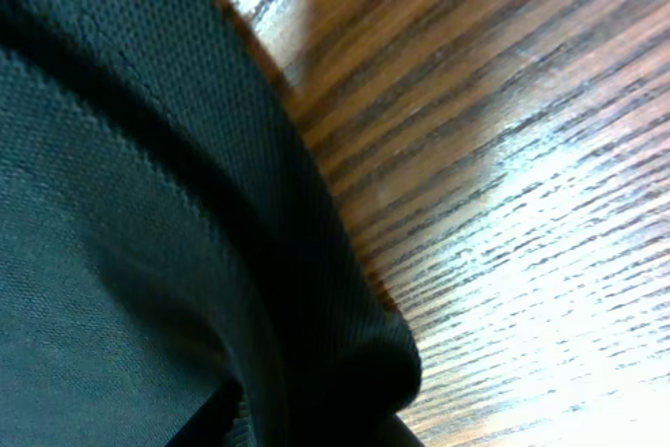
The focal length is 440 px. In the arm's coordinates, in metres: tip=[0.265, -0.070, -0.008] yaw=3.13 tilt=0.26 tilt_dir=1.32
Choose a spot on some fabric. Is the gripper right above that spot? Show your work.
Fabric: at (112, 266)
Spot straight below the gripper: (293, 400)
Gap right in the picture: about -0.030 m
Gap up in the picture: about 0.038 m
Picture right, in the arm's axes = (cos(yaw), sin(yaw)) = (cos(3.13), sin(3.13)) = (-1.000, 0.012)
Picture up, in the arm's axes = (-sin(yaw), cos(yaw)) = (-0.012, -1.000)
Move = gap right * picture right + gap up * picture up = -0.030 * (-1.000, 0.012) + 0.038 * (-0.012, -1.000) = (0.030, -0.038) m
Target = tip + move = (0.265, -0.070) + (0.030, -0.038) = (0.295, -0.108) m
Distance to move = sqrt(0.030^2 + (-0.038)^2) = 0.048 m
Lined up (within 0.02 m)? 0.048 >= 0.02, so no
